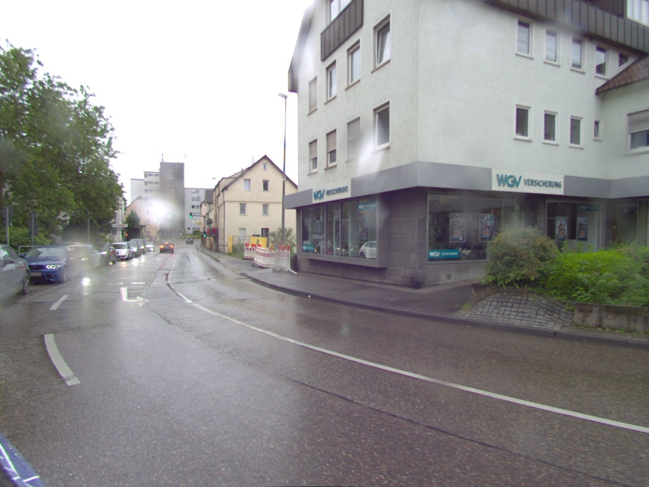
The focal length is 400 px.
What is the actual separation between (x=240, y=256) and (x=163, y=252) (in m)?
20.9

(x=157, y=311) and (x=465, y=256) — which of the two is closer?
(x=157, y=311)

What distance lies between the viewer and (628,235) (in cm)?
1698

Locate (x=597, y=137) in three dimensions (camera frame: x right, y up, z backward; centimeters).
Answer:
(1057, 400, -1583)

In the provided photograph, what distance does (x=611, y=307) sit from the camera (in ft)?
23.1

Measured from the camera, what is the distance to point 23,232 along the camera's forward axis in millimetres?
23458

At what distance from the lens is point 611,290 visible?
743cm

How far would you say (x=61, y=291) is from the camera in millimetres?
13294

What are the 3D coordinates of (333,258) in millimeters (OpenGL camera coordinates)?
(343, -566, -16155)

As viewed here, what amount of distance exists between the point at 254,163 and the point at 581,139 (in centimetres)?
4273

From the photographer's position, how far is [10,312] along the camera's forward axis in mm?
8927

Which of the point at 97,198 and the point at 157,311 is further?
the point at 97,198

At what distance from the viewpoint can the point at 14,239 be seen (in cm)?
2323

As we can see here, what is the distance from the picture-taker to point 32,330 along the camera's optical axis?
276 inches

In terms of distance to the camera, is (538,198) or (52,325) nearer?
(52,325)

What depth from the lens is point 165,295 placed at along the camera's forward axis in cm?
1237

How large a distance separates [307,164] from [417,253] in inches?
359

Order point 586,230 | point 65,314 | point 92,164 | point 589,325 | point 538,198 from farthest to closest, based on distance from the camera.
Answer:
1. point 92,164
2. point 586,230
3. point 538,198
4. point 65,314
5. point 589,325

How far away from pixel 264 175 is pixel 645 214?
131ft

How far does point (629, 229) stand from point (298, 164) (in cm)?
1420

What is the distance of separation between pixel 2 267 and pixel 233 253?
31294 millimetres

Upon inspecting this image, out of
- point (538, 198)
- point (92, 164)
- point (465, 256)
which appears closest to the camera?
point (465, 256)

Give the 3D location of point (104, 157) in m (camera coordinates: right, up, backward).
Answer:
(-20.17, 7.64, -36.86)
